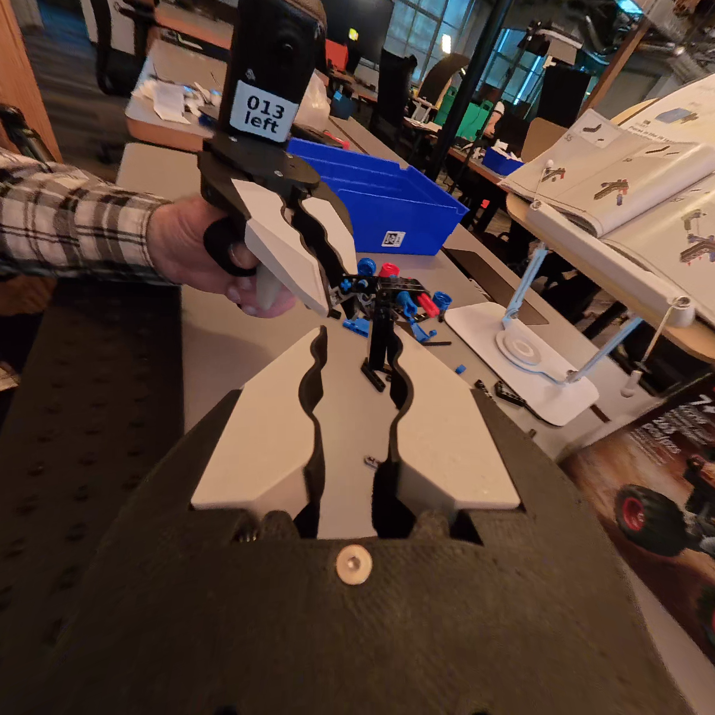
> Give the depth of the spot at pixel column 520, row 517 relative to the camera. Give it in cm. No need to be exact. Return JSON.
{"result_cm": 6}
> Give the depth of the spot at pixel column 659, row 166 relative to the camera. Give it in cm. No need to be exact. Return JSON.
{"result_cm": 32}
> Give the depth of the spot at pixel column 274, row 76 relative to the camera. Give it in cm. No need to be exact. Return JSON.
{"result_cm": 18}
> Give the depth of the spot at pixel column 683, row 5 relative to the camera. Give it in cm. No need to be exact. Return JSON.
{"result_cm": 466}
